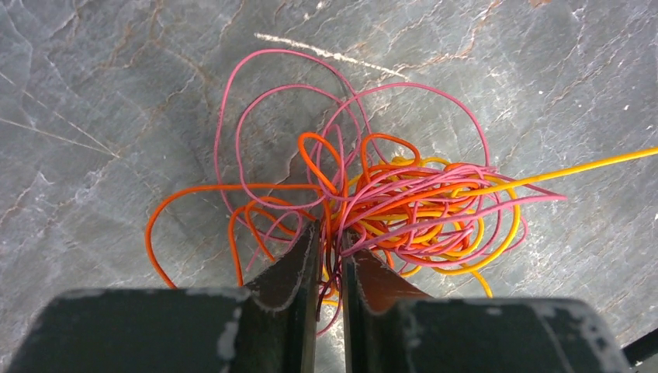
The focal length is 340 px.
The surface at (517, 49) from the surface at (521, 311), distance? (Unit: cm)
Roughly 16.7 cm.
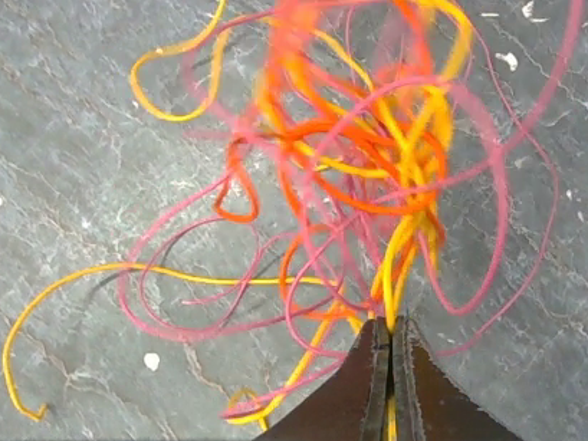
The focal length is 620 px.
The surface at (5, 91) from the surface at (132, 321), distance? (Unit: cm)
Roughly 11.8 cm.
